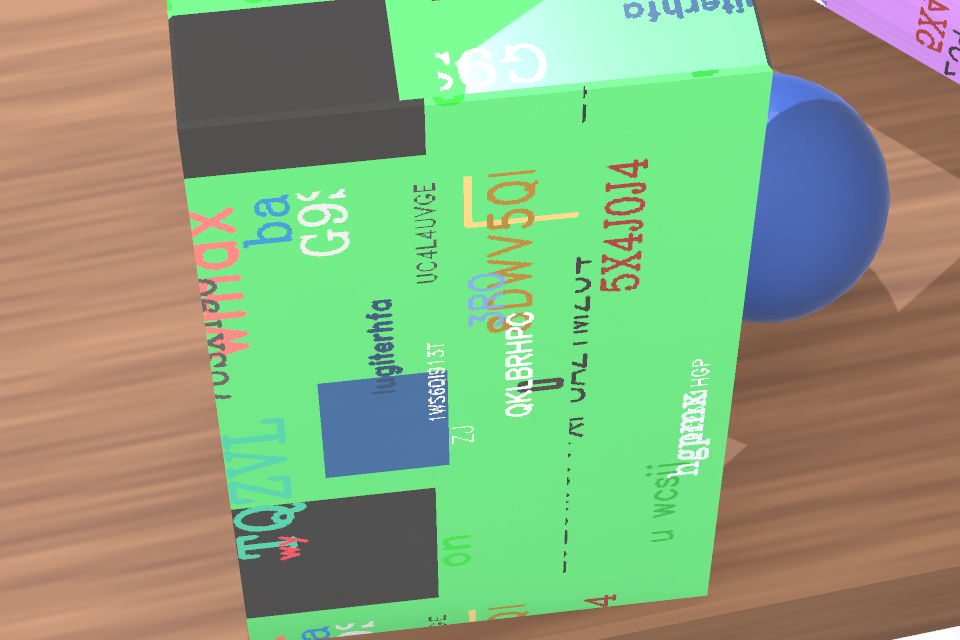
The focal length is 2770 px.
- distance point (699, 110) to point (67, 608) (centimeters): 19.3
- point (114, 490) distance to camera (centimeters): 57.3
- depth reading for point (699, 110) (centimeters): 43.3
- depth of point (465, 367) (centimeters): 48.1
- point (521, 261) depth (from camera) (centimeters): 45.9
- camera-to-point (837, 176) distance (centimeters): 56.1
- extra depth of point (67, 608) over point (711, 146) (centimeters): 11.6
